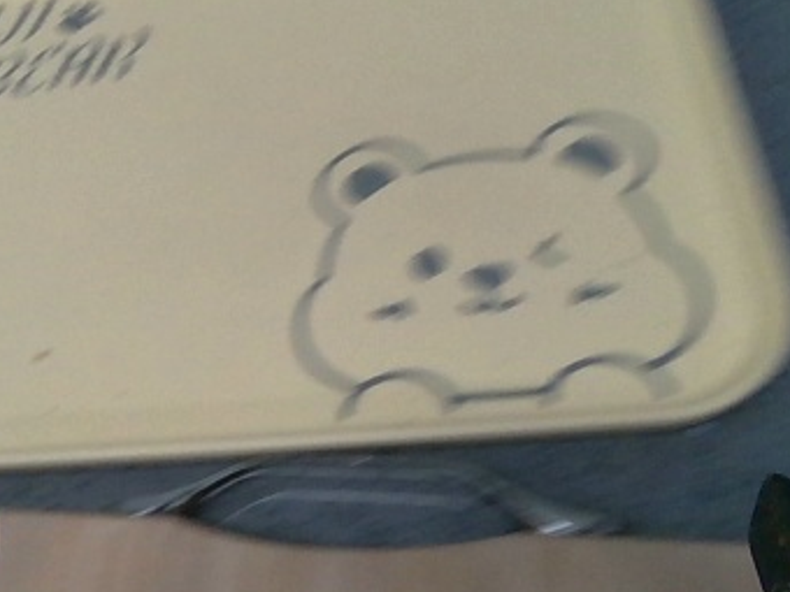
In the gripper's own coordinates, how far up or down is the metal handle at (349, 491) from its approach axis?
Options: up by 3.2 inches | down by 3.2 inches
down by 3.2 inches
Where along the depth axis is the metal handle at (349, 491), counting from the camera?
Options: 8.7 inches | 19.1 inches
8.7 inches
